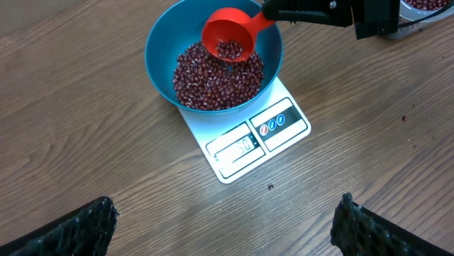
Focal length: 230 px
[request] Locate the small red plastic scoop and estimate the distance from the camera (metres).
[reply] (228, 38), 0.275 metres
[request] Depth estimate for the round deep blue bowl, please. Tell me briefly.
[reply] Approximately 0.304 metres.
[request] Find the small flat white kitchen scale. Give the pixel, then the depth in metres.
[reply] (248, 145), 0.325 metres
